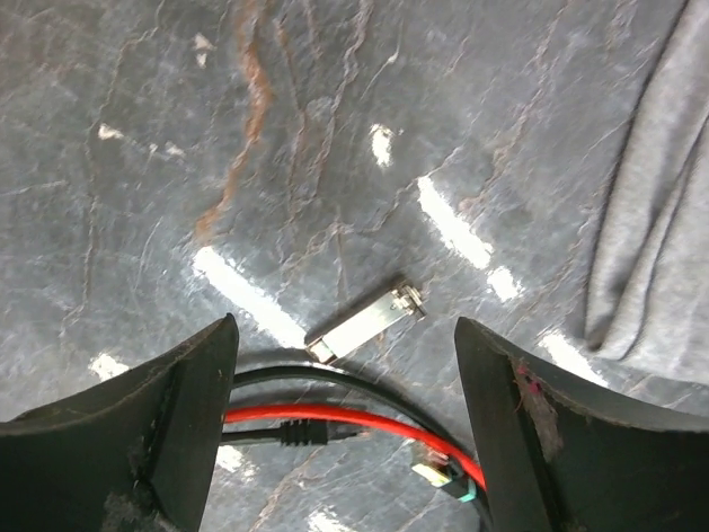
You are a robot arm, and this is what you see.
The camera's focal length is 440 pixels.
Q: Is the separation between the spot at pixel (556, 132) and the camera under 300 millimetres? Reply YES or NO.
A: YES
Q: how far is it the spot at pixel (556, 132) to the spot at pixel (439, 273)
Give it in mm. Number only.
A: 73
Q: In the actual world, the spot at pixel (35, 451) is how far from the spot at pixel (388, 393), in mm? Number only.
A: 170
